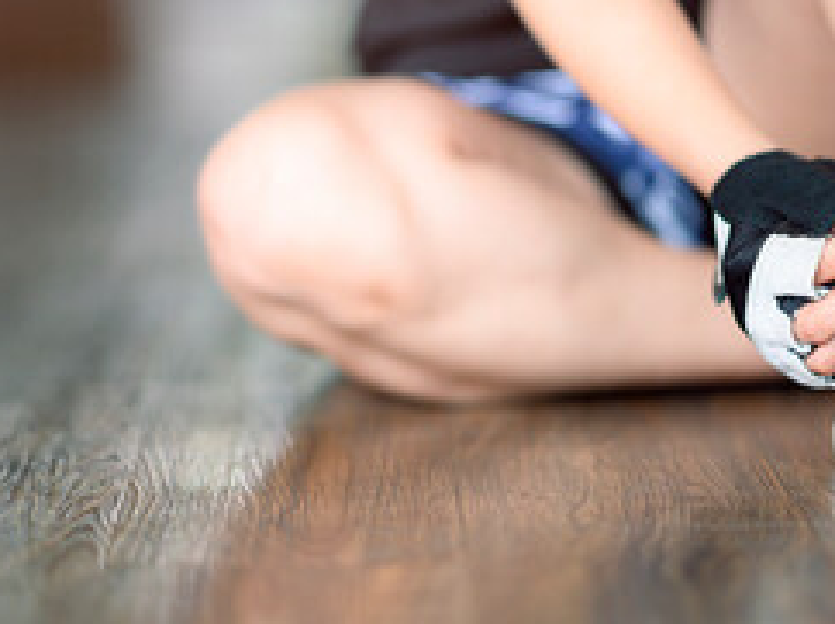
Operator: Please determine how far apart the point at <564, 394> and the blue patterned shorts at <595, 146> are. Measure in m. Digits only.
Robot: 0.14
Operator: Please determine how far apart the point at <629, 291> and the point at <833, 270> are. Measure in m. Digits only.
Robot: 0.27
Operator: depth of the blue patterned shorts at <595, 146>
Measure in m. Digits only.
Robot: 1.81
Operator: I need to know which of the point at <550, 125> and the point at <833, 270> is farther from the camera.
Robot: point at <550, 125>
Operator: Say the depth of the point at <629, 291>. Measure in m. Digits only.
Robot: 1.73
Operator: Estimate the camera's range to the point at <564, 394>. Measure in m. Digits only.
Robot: 1.76
